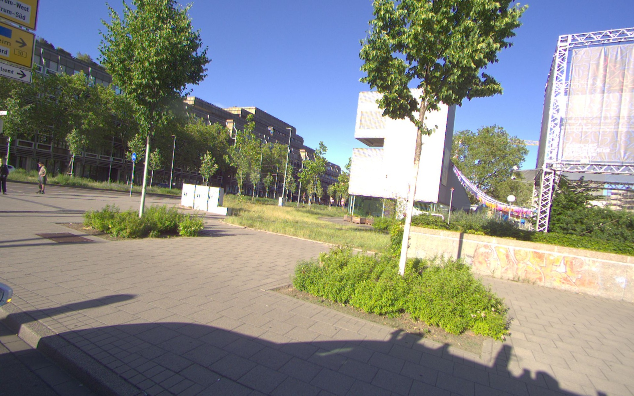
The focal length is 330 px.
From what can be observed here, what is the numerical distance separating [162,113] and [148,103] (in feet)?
1.24

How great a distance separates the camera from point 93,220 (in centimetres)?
841

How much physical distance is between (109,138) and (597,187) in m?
67.1

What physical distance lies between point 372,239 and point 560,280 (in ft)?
18.2

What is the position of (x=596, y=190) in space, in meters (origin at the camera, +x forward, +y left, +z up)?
(13.81, -11.78, 0.68)

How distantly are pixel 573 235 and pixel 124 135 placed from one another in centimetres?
6862

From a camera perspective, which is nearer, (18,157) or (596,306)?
(596,306)

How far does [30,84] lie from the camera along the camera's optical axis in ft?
31.2

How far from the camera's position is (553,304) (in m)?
5.92

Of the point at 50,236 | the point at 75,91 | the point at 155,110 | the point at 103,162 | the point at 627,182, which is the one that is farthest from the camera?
the point at 103,162

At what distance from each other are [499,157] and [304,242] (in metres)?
65.6

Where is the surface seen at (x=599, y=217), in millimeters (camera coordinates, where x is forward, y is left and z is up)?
(12533, -10802, -384)

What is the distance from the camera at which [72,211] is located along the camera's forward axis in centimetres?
1181

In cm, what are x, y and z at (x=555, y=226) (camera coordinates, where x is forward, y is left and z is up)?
(1388, -1010, -79)

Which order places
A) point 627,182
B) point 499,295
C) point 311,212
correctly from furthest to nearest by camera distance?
point 311,212
point 627,182
point 499,295

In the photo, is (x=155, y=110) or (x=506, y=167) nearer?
(x=155, y=110)

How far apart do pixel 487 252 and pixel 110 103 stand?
60227 millimetres

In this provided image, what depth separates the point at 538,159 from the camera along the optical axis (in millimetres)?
17228

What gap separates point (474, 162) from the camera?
251ft

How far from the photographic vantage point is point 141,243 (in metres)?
7.21

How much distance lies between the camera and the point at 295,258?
7433mm

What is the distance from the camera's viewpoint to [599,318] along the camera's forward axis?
5326 mm

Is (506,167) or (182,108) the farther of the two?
(506,167)
